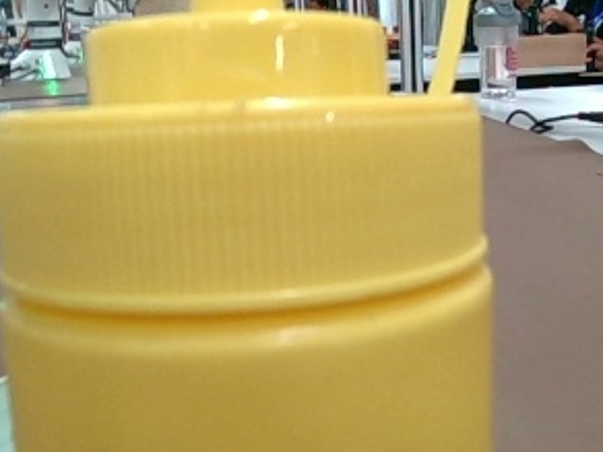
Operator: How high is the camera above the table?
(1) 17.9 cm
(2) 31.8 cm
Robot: (1)
